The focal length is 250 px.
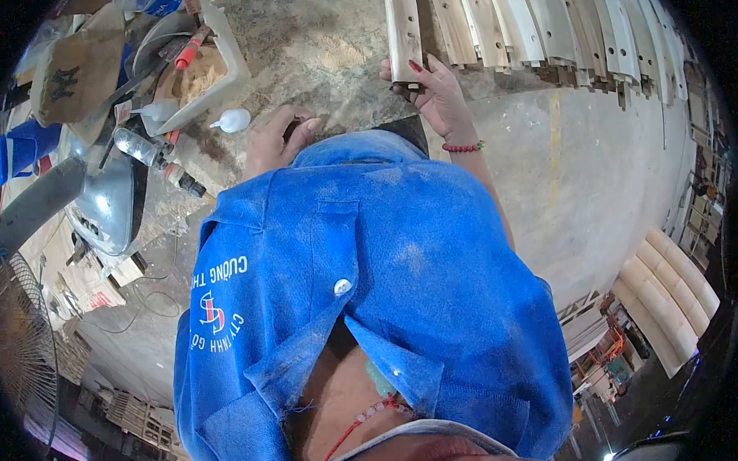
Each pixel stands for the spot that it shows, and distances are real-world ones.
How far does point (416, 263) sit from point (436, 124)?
25.8cm

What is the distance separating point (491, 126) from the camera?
128.4cm

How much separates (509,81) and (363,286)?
0.43m

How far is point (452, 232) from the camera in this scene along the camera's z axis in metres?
0.15

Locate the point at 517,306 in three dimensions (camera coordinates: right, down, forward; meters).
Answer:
(0.105, 0.052, 0.148)

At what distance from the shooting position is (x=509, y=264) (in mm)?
156

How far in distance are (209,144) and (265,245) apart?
0.30m

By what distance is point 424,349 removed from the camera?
13.2cm

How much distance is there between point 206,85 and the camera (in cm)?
24.1

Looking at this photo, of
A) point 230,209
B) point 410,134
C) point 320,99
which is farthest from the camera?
point 410,134

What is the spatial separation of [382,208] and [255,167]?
0.764ft

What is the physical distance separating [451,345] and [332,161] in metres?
0.22

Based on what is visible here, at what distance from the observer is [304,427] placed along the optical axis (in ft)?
0.40

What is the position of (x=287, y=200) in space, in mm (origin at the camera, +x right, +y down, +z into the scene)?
(-56, -21, 166)

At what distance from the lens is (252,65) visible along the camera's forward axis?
28.7 centimetres

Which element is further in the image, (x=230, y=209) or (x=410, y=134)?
(x=410, y=134)

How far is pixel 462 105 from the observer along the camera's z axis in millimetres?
294

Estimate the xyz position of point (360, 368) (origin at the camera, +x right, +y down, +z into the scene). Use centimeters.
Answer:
(-0.5, 8.8, 14.2)

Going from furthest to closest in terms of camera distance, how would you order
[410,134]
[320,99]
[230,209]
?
[410,134] > [320,99] > [230,209]

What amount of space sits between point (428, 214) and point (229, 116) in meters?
0.29

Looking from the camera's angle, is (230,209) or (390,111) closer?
(230,209)

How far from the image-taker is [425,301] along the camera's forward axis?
0.14m
